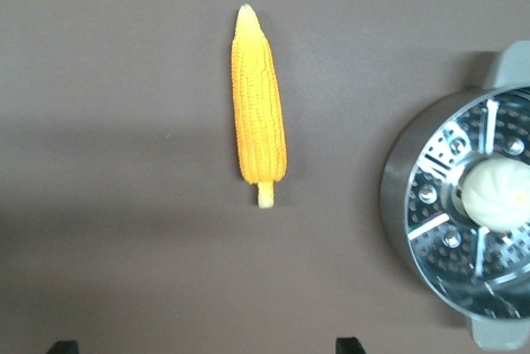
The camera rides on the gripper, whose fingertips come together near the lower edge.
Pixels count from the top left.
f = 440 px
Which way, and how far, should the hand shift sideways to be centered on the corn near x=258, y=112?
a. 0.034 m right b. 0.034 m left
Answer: a
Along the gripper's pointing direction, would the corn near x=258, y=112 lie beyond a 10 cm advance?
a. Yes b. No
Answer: a
